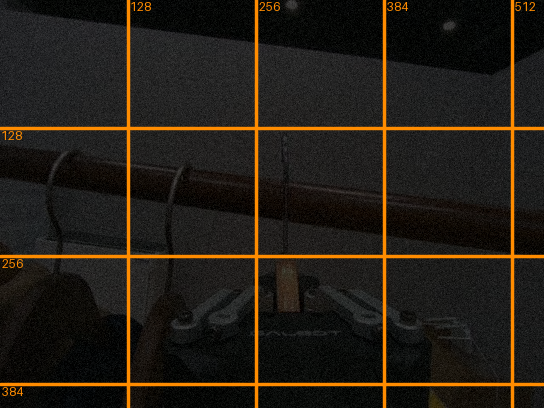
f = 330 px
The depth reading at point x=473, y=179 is 189 centimetres.
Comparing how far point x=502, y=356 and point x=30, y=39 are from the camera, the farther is point x=30, y=39.
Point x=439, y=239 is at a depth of 17 centimetres.
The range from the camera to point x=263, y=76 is 183 centimetres.
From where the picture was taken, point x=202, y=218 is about 185 centimetres away.
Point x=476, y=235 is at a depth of 16 centimetres.
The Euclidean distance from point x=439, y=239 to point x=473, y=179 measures 204 centimetres.
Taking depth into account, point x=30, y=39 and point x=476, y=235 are 232 centimetres apart.
